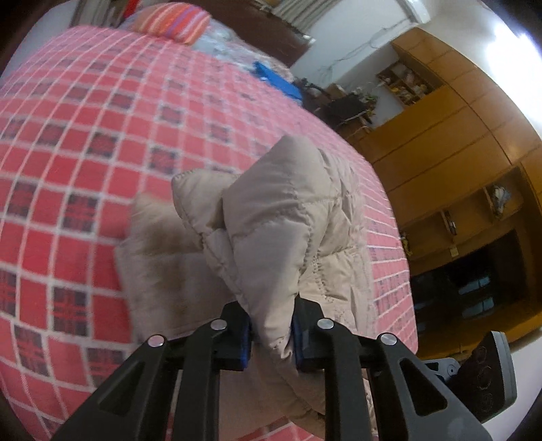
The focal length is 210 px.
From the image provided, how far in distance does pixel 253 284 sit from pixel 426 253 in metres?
2.172

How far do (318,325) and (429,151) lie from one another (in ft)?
7.011

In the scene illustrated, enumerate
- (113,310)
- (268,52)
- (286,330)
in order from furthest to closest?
1. (268,52)
2. (113,310)
3. (286,330)

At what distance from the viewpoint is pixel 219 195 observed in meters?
0.118

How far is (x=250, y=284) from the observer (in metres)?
0.087

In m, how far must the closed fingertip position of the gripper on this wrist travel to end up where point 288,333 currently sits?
0.049

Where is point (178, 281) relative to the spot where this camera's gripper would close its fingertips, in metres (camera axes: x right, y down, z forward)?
(-0.089, 0.014, 0.049)

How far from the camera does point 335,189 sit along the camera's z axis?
0.110 m

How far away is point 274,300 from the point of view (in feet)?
0.268

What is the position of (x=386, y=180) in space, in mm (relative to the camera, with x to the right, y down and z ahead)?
(1128, -486, 1782)

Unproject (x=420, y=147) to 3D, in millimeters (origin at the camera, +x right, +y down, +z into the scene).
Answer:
(1431, -790, 1502)

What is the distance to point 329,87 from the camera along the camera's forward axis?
2.399 meters

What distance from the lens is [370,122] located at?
228.5 centimetres

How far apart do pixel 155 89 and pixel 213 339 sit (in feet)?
1.288

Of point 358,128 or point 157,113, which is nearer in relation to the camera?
point 157,113

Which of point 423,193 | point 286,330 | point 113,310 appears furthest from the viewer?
point 423,193

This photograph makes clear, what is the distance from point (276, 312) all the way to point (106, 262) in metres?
0.182

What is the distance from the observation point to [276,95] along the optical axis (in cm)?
56.4

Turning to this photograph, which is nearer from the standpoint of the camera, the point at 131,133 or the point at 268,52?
the point at 131,133

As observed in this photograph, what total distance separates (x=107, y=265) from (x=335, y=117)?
2.614 metres

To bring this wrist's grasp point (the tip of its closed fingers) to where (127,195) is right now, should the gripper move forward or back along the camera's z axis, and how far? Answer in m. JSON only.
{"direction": "forward", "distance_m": 0.061}

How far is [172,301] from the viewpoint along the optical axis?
171 millimetres

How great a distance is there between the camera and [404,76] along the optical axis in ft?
6.150

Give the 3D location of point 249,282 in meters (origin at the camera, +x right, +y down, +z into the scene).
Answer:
(-0.009, 0.022, 0.088)

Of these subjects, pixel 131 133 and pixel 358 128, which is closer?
pixel 131 133

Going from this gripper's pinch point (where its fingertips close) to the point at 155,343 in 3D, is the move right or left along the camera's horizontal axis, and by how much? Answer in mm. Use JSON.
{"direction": "left", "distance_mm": 44}

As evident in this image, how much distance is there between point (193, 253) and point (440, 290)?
3.186m
